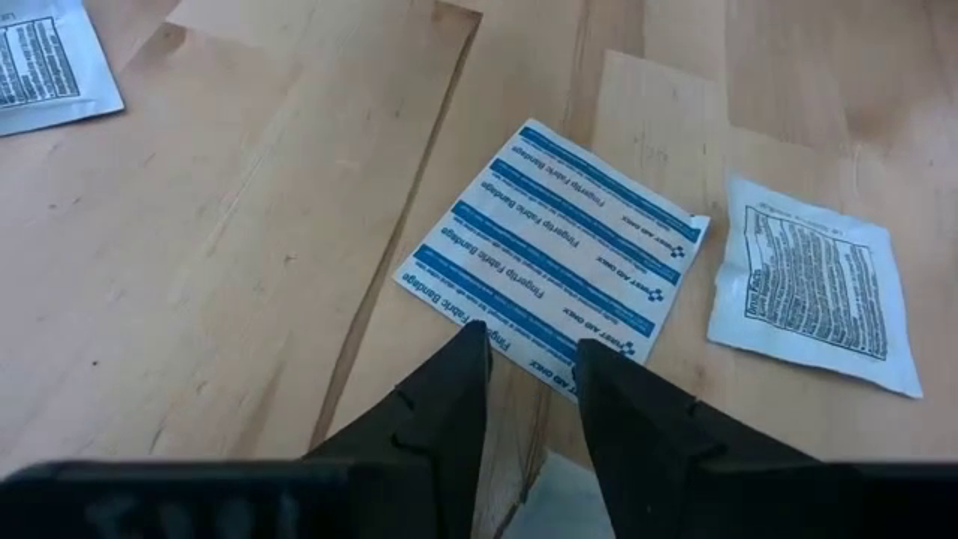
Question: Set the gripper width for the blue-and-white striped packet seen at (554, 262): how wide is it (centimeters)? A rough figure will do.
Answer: 7 cm

